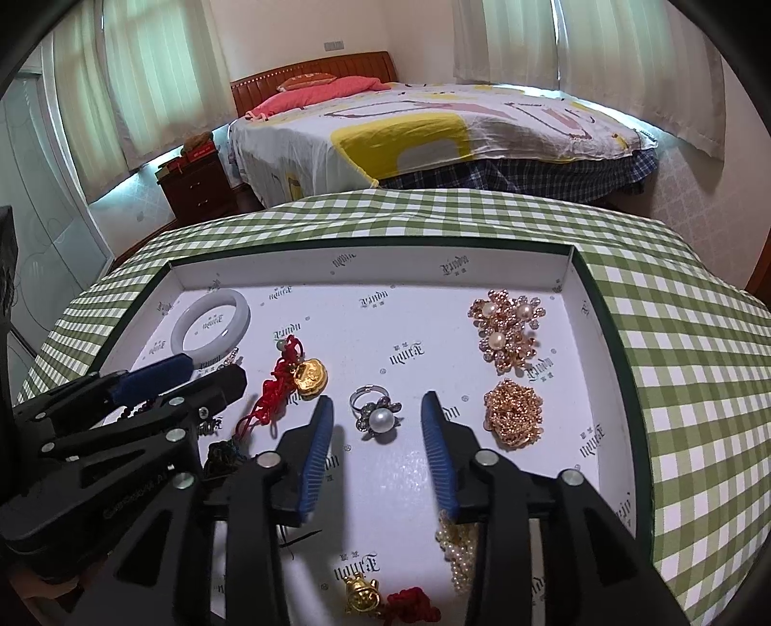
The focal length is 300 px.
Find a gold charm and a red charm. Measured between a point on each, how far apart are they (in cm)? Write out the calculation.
Gold charm: at (312, 377), depth ~ 14.9 cm
Red charm: at (277, 390), depth ~ 14.2 cm
Difference across the image ~ 1.8 cm
Depth difference = 14.9 - 14.2 = 0.7 cm
Distance = sqrt(difference across the image**2 + depth difference**2) = sqrt(1.8**2 + 0.7**2) = 1.9 cm
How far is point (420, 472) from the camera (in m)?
0.115
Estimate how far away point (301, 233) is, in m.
0.257
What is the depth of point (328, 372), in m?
0.156
